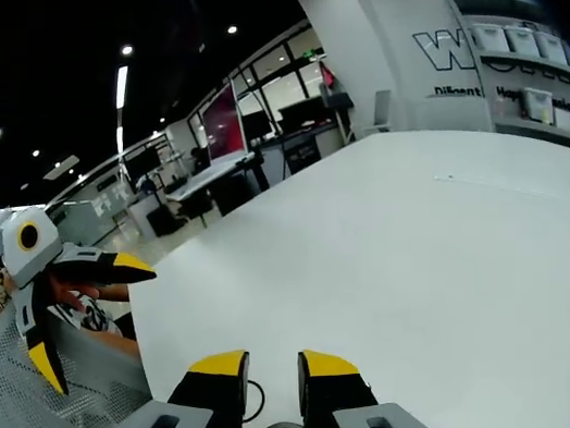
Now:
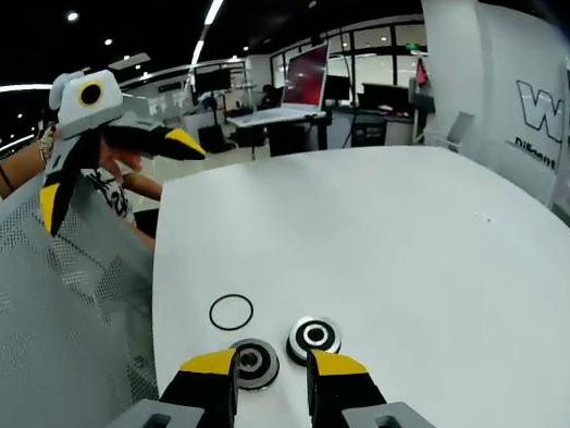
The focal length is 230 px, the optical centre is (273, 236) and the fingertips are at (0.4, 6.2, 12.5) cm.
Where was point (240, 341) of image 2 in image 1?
out of view
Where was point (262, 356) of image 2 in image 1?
out of view
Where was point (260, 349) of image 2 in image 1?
out of view
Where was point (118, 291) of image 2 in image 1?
[126, 411]
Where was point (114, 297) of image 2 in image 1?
[125, 413]
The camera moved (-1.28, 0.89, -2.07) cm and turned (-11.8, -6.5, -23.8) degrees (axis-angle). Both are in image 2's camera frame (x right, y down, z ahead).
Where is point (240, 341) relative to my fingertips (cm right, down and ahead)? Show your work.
Same point in image 1: out of view, so can't triangulate
Depth ≈ 16.6 cm
Right of the camera ≈ -2.6 cm
Down from the camera ≈ 8.2 cm
Offset = (right, down, depth) - fingertips = (-2.6, 8.2, 16.6) - (0.4, 6.2, 12.5) = (-3.0, 2.0, 4.1) cm
Between the fingers? no
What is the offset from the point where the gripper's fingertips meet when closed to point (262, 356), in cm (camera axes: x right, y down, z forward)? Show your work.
Same point in image 1: out of view, so can't triangulate
Depth ≈ 15.4 cm
Right of the camera ≈ -0.8 cm
Down from the camera ≈ 8.9 cm
Offset = (right, down, depth) - fingertips = (-0.8, 8.9, 15.4) - (0.4, 6.2, 12.5) = (-1.2, 2.7, 2.9) cm
Between the fingers? no
